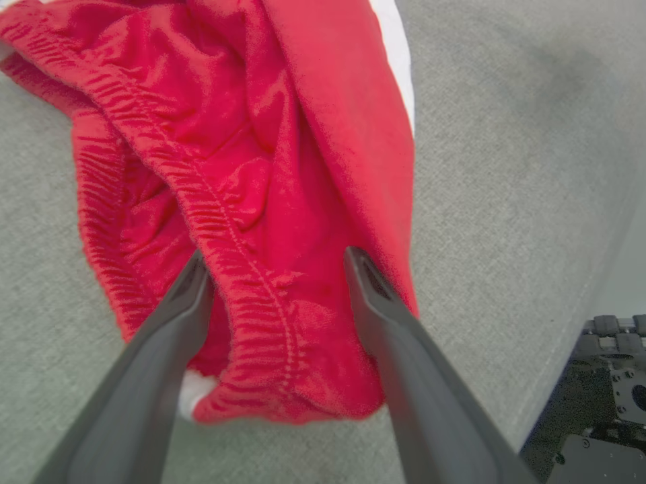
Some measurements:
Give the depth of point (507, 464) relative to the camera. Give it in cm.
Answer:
That's 5.4 cm.
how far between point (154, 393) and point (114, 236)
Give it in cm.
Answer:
About 7.8 cm, straight-line.
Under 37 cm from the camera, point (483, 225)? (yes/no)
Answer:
Yes
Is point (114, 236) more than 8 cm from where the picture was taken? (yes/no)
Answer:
Yes
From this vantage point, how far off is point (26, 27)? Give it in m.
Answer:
It's roughly 0.121 m from the lens.
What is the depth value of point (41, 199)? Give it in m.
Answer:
Estimated at 0.118 m.
